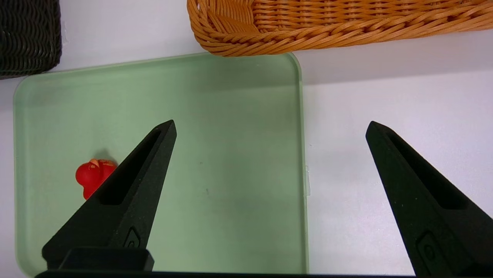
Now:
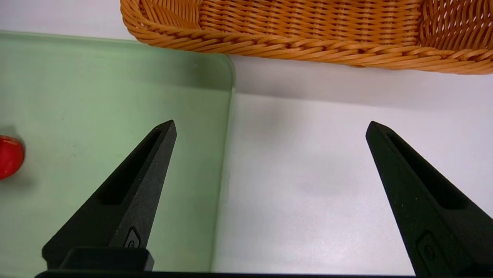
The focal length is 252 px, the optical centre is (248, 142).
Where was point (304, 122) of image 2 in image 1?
[377, 103]
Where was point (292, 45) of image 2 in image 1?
[369, 28]
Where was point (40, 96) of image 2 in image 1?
[121, 119]
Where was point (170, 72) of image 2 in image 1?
[232, 77]
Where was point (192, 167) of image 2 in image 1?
[269, 164]
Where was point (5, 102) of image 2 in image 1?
[95, 130]
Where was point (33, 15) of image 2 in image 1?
[103, 48]
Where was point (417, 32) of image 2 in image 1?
out of view
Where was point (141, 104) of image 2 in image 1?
[211, 112]
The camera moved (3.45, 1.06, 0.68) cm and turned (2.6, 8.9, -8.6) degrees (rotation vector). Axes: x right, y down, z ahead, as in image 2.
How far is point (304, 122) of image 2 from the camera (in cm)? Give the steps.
In image 1: (377, 103)
Lens distortion: small
Without the rotation = (377, 103) rotated by (-2.6, -8.9, 8.6) degrees = (334, 132)
Shift in x = 334 − 304 = 30 px
Pixels from centre = 334 − 248 = 86 px
Depth = (focal length × move right − pixels from centre × move ahead) ÷ shift = (252 × 3.45 − 86 × 0.68) ÷ 30 = (869.4 − 58.48) ÷ 30 = 810.92 ÷ 30 = 27.0 cm
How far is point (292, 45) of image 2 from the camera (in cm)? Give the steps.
In image 1: (369, 28)
Lens distortion: small
Without the rotation = (369, 28) rotated by (-2.6, -8.9, 8.6) degrees = (336, 63)
Shift in x = 336 − 292 = 44 px
Pixels from centre = 336 − 248 = 88 px
Depth = (focal length × move right − pixels from centre × move ahead) ÷ shift = (252 × 3.45 − 88 × 0.68) ÷ 44 = (869.4 − 59.84) ÷ 44 = 809.56 ÷ 44 = 18.4 cm
